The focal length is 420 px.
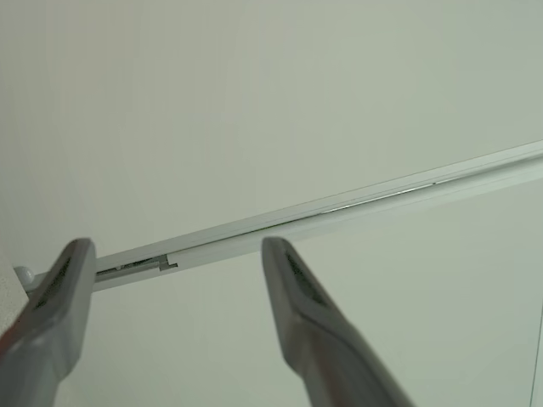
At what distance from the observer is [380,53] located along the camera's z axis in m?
0.718

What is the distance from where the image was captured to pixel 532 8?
2.492 ft

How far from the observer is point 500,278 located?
0.941 meters

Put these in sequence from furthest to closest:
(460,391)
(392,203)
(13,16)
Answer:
1. (460,391)
2. (392,203)
3. (13,16)

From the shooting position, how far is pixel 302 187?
77.0cm

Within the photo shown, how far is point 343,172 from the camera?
0.781 metres

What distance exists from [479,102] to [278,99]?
357mm

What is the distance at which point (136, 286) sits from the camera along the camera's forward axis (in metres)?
0.754

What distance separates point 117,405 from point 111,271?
328mm

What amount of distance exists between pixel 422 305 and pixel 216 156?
537 millimetres

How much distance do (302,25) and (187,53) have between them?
181mm

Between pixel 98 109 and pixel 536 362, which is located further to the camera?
pixel 536 362

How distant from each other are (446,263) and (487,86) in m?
0.335

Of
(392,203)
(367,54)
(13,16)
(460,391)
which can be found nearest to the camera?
(13,16)

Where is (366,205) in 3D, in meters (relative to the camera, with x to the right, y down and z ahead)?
(0.169, 0.003, 0.814)

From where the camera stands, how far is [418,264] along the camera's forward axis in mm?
882

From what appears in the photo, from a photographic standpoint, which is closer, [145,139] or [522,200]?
[145,139]

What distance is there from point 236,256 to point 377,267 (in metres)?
0.278

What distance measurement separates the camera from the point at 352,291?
0.867 m

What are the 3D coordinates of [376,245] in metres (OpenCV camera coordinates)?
(0.194, 0.081, 0.843)

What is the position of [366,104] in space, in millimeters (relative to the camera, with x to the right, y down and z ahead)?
(153, -165, 744)

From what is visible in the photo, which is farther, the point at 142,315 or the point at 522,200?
the point at 522,200

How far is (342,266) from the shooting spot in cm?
84.0
